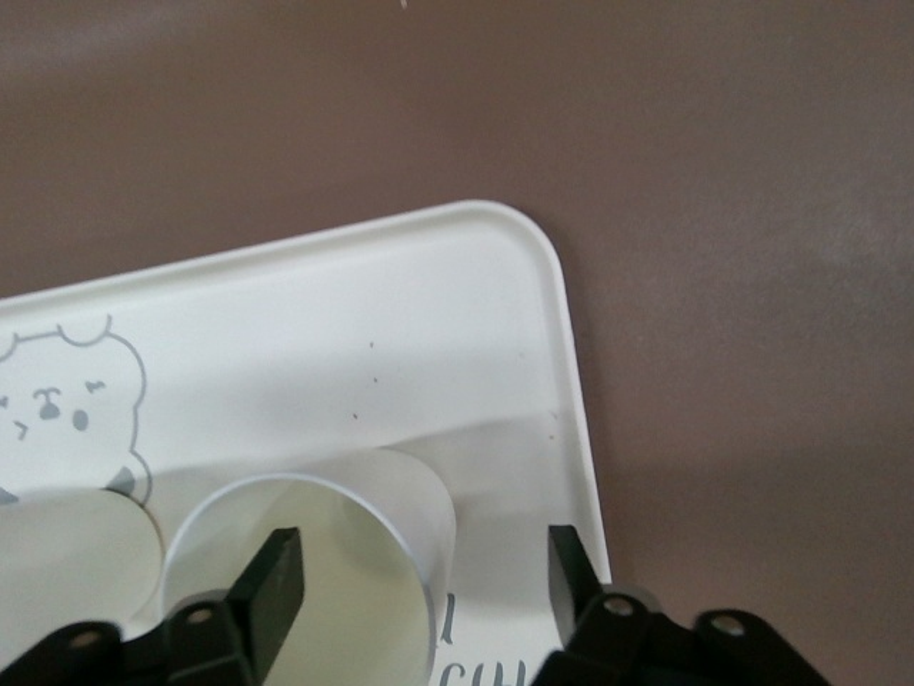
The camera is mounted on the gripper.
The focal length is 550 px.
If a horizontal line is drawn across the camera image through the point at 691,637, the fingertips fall above it.
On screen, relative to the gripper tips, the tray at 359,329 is higher.
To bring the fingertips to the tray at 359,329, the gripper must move 3 centimeters left, 6 centimeters up and 7 centimeters forward.
